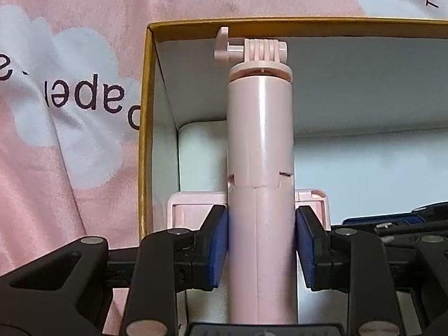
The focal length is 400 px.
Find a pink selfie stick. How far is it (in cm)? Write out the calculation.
Location: (261, 163)
Opposite edges: (228, 177), (293, 173)
Span in the image = sqrt((293 - 228)**2 + (177 - 173)**2) = 65 px
Real span ~ 2.4 cm
Distance from the camera = focal length * real span / span in the image = 400 * 2.4 / 65 = 14.8 cm
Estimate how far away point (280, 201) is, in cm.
14.2
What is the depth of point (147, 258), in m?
0.087
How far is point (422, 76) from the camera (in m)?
0.219
